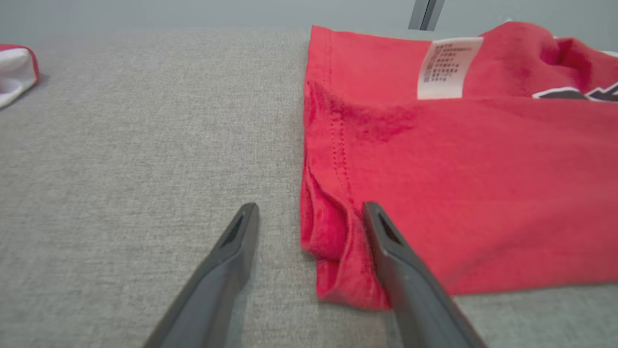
Along the camera's viewing axis, the garment @ [510, 175] is 0.115 meters out.
The distance between the lens and point [96, 205] is 0.111 meters.
The camera's distance to point [173, 84] is greater than its distance to point [137, 210] by 0.071 meters.
The depth at point [507, 121] is 0.135 meters.
